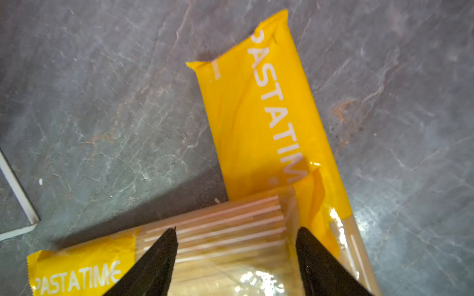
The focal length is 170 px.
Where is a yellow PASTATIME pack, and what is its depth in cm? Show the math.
Position in the image: (272, 145)
Edges: (219, 160), (322, 127)
Apparent span = sqrt((322 - 219)^2 + (160 - 127)^2) = 108 px
True span ≈ 8.1 cm
Depth = focal length * true span / apparent span = 170 * 8.1 / 108 = 12.8 cm
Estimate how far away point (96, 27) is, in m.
0.20
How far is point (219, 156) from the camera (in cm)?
14.1
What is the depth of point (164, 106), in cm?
17.4
